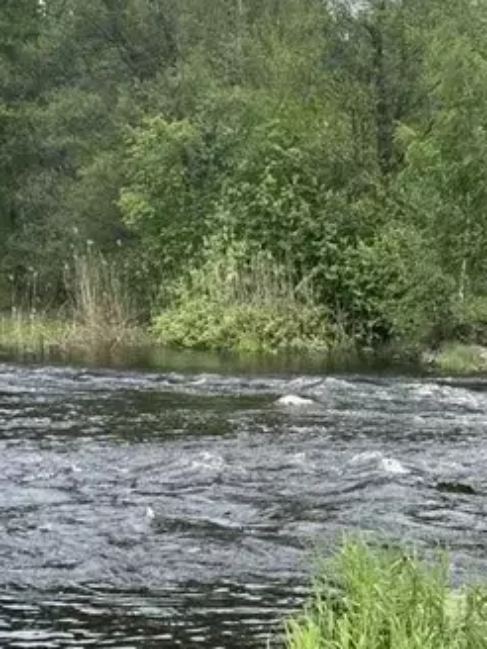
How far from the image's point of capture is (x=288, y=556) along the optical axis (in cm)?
898

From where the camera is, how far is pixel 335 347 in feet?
94.8

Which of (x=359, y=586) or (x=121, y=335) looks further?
(x=121, y=335)

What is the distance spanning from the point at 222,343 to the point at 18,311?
789cm

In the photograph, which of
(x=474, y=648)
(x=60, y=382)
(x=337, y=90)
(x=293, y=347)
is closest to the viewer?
(x=474, y=648)

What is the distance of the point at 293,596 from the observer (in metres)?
7.93

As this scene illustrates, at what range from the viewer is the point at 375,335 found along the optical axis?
30120 mm

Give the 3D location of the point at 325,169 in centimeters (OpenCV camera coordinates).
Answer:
(230, -429, 3304)

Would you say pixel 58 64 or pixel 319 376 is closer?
pixel 319 376

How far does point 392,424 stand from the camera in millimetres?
15481

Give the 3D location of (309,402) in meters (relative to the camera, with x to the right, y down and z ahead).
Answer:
(1.00, 1.18, 17.64)

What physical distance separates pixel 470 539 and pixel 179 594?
100 inches

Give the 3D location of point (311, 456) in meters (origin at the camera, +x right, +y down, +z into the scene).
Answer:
(0.77, 1.47, 13.12)

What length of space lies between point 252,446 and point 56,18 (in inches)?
1180

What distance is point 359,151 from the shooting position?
110 ft

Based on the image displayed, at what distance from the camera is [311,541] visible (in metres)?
9.38

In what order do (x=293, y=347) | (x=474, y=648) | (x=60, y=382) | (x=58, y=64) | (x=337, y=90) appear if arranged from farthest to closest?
(x=58, y=64)
(x=337, y=90)
(x=293, y=347)
(x=60, y=382)
(x=474, y=648)

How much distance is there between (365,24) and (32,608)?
28628 mm

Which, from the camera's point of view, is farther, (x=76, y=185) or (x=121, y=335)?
(x=76, y=185)

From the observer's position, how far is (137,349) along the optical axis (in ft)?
96.4

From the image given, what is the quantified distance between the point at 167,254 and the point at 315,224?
15.5ft

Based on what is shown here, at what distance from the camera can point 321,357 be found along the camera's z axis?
1061 inches

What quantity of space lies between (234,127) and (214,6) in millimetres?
4863
